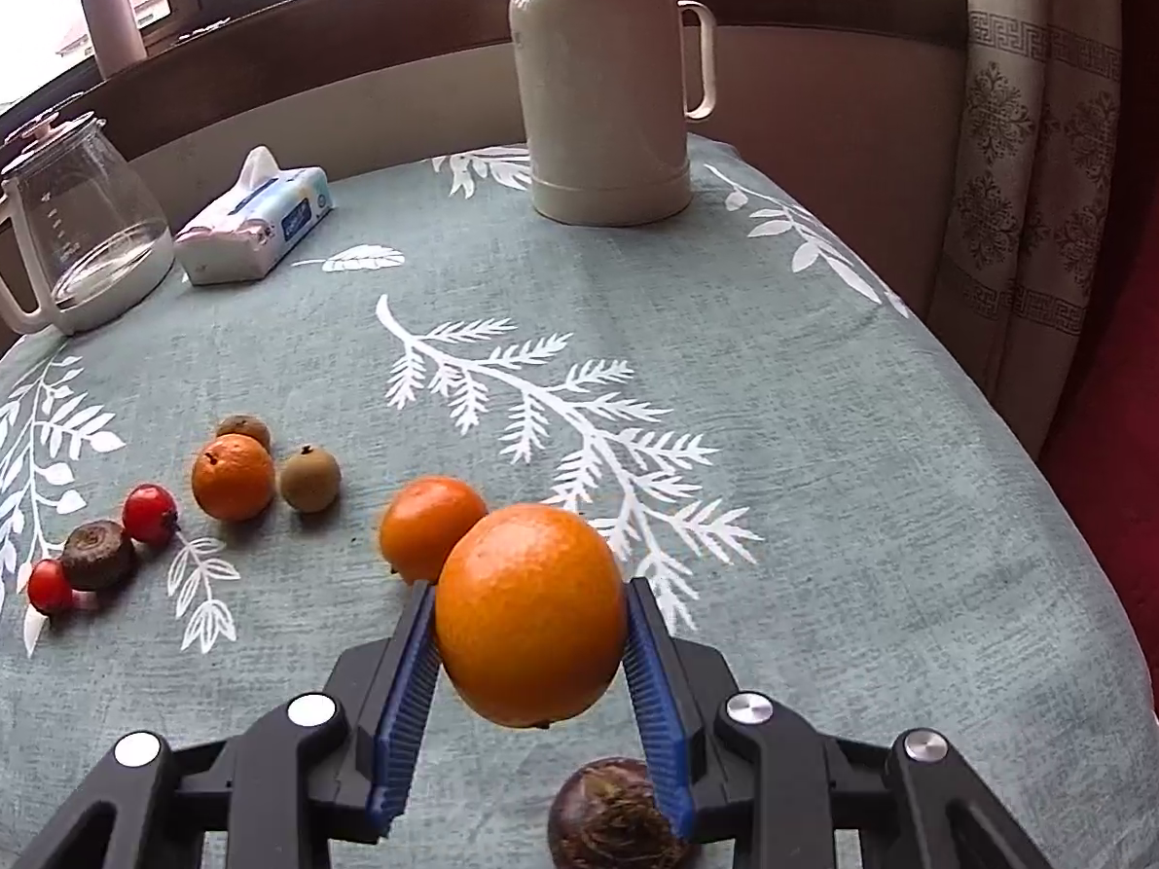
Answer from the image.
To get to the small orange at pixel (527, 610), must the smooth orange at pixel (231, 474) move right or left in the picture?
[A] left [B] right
[B]

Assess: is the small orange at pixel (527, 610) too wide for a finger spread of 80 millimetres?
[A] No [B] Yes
[A]

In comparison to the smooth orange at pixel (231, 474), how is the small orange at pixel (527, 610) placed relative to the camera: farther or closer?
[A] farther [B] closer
[B]

